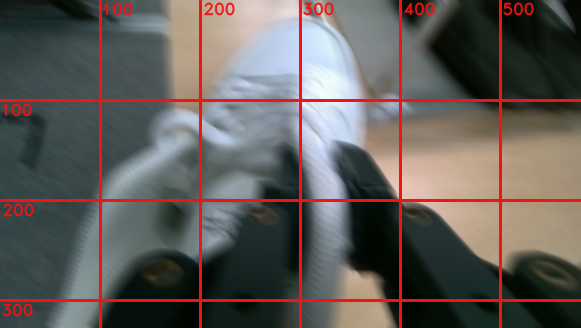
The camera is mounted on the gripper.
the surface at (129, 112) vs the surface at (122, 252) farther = The surface at (129, 112).
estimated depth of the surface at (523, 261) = 0.061 m.
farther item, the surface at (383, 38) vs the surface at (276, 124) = The surface at (383, 38).
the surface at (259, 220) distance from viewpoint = 0.072 m.
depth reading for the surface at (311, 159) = 0.092 m.
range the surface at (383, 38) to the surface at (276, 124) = 0.257 m.
